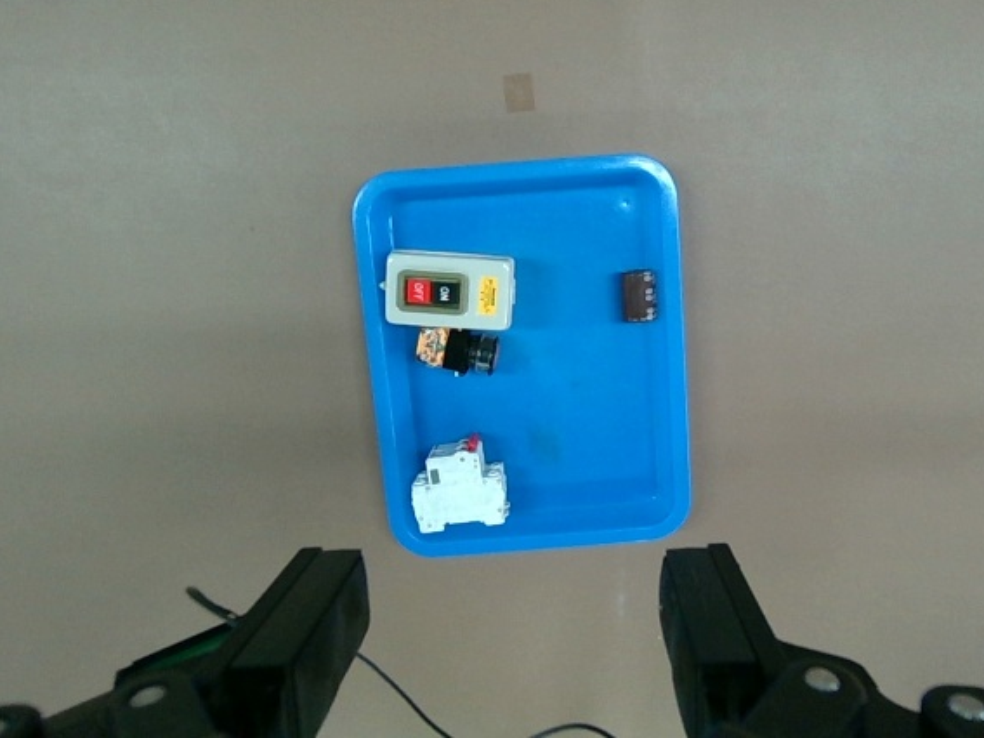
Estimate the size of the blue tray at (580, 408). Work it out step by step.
Physical size ≈ 32.8 cm
Edge pixels: (511, 164), (540, 547)
Size in the image = √((540 − 511)² + (547 − 164)²) = 384 px
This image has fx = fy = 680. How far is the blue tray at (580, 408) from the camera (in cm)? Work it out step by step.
Distance from the camera = focal length × physical size ÷ size in the image = 680 × 32.8 ÷ 384 = 58.1 cm
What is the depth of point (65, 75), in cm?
54.6
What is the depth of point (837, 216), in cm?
57.7
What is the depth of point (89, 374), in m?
0.588
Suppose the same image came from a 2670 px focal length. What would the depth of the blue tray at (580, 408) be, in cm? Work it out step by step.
Distance from the camera = focal length × physical size ÷ size in the image = 2670 × 32.8 ÷ 384 = 228.1 cm
